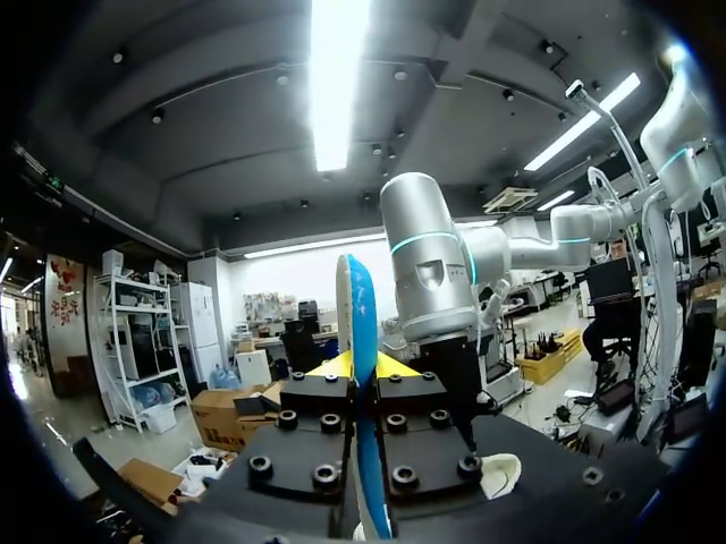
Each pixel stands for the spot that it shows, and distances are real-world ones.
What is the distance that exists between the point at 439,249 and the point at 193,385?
407.1 cm

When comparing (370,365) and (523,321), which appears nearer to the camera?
(370,365)

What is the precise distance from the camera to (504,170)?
14.228 ft

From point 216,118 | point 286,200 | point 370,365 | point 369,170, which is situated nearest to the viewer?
point 370,365

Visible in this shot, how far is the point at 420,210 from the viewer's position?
0.299 metres

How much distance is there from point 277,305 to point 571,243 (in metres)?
5.051

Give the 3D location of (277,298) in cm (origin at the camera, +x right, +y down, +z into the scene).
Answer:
(-187.4, 69.9, 484.2)

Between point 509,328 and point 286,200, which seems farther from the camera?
point 286,200

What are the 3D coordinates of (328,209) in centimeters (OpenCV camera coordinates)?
(-76.0, -117.2, 480.9)

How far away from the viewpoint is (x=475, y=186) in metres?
5.047

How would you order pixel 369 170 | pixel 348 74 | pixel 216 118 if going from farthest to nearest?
pixel 369 170 → pixel 216 118 → pixel 348 74

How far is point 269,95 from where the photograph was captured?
197.0cm

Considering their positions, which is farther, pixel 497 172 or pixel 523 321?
pixel 497 172

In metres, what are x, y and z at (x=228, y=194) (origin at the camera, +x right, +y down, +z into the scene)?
(-2.439, -1.278, 3.647)

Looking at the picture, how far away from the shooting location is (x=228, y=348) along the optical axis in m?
3.935

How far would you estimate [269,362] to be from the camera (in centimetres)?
395.6

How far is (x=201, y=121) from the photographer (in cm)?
195.4

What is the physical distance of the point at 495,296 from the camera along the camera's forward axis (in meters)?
1.766

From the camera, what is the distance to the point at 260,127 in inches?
95.42

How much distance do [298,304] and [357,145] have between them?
123.99 inches

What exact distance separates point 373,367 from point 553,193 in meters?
6.428

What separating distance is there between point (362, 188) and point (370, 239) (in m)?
1.218

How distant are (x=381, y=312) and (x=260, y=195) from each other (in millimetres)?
3327
